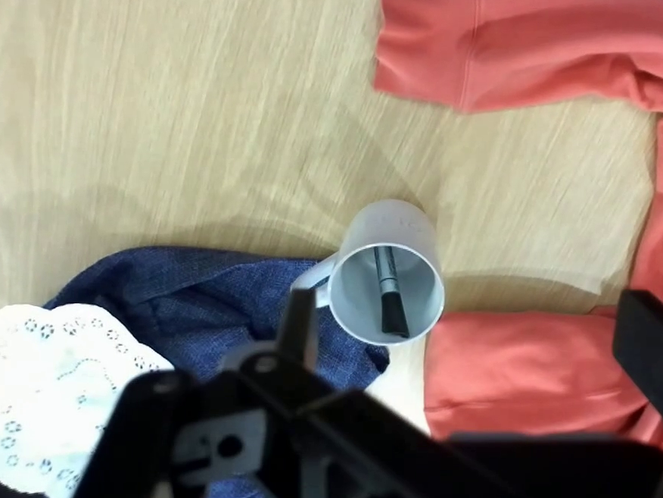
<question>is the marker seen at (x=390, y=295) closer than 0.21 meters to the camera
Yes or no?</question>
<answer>no</answer>
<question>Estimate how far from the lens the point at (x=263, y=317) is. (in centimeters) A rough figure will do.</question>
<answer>57 centimeters</answer>
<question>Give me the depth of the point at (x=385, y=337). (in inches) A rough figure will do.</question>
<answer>18 inches</answer>
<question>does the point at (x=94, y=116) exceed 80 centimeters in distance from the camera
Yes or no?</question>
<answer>no</answer>
